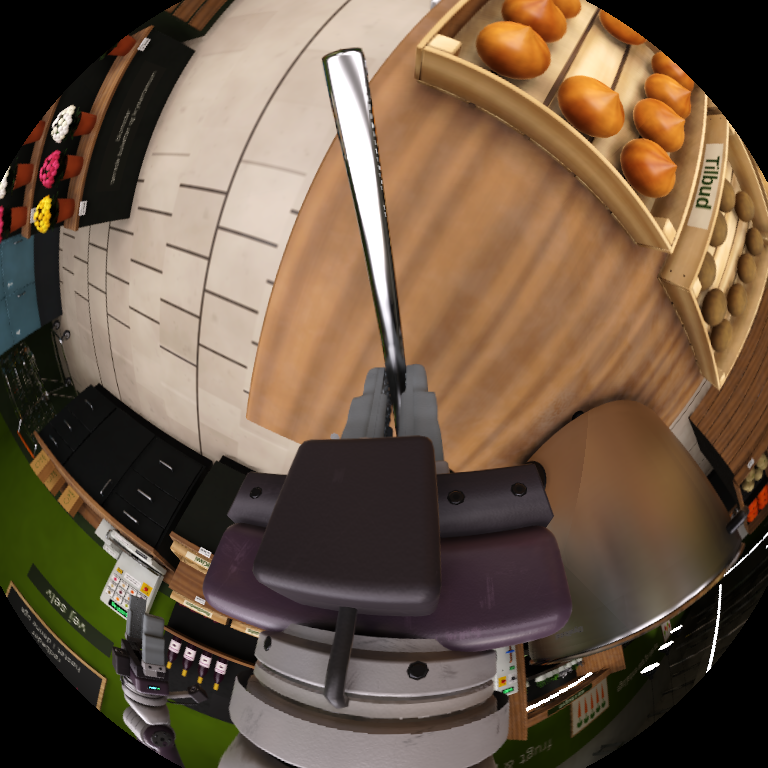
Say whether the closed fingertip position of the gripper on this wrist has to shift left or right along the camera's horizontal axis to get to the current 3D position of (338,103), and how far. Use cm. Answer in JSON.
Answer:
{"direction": "left", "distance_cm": 3.0}

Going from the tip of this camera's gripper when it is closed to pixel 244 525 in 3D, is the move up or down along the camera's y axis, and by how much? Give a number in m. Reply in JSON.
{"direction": "down", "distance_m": 0.041}

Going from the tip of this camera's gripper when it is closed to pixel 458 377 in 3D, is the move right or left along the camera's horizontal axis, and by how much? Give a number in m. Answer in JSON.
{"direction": "right", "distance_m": 0.076}

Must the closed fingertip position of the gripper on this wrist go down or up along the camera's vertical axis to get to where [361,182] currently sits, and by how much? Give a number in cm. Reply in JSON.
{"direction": "up", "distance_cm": 9.1}

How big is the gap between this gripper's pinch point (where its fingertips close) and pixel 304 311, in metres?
0.159

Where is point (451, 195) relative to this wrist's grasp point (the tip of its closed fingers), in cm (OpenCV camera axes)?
(5.3, -17.3, 3.2)

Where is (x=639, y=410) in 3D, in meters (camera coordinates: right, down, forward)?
(0.355, 0.037, 0.238)

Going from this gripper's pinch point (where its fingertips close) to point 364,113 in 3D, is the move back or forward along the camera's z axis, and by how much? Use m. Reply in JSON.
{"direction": "back", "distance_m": 0.087}

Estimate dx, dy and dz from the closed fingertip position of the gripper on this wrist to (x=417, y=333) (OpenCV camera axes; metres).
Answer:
(0.026, -0.053, 0.107)

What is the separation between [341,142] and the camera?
8.2 cm

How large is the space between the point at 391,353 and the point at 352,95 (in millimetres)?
139

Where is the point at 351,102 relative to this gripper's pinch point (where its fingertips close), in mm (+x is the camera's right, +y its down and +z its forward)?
(-23, -128, -91)

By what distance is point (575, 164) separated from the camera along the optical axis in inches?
5.24

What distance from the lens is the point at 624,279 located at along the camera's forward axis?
20.0 centimetres

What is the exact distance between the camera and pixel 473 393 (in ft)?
0.979

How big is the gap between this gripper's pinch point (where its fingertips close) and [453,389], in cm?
15.7

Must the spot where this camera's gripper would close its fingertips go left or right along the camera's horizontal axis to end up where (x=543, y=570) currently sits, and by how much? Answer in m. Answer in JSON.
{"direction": "right", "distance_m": 0.026}

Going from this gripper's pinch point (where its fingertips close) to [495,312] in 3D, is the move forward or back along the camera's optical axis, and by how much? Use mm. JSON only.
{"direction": "forward", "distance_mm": 87}
